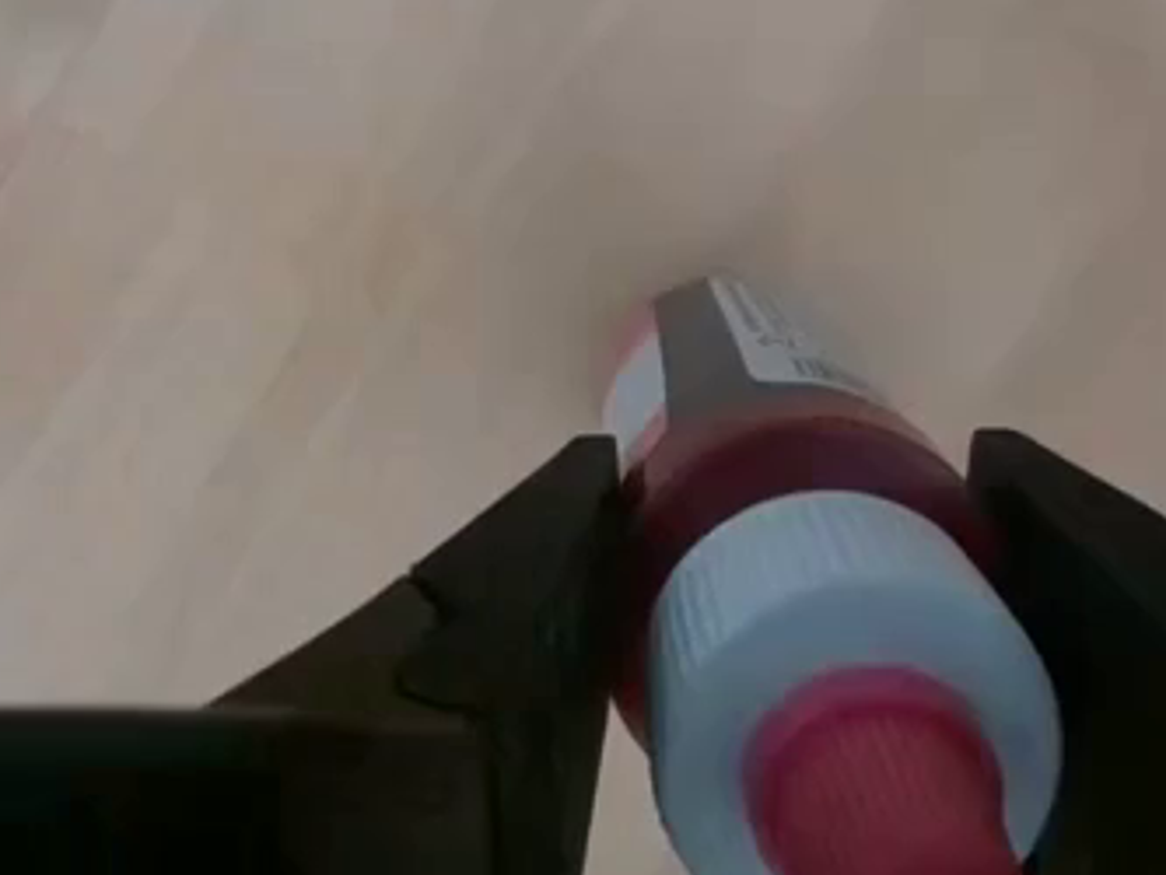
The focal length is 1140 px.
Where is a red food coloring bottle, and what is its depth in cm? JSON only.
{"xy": [803, 561], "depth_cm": 7.5}
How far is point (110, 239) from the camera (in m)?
0.164
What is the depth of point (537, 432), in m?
0.175
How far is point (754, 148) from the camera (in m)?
0.170
